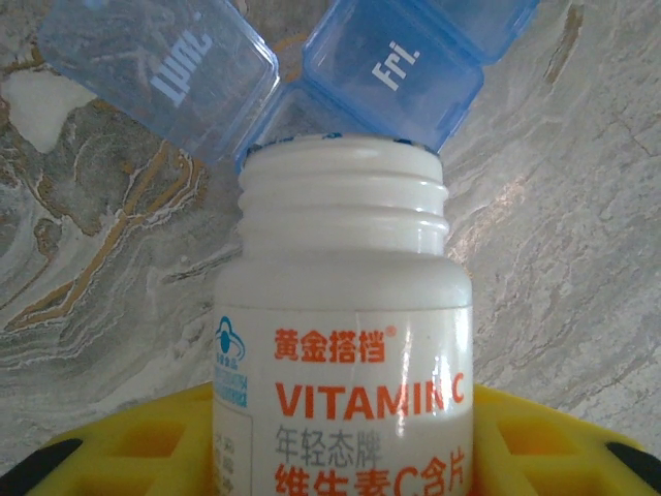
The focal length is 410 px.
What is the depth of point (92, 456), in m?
0.061
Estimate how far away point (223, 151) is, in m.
0.110
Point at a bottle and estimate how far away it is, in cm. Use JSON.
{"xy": [343, 309], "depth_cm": 5.7}
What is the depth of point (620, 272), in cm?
14.1
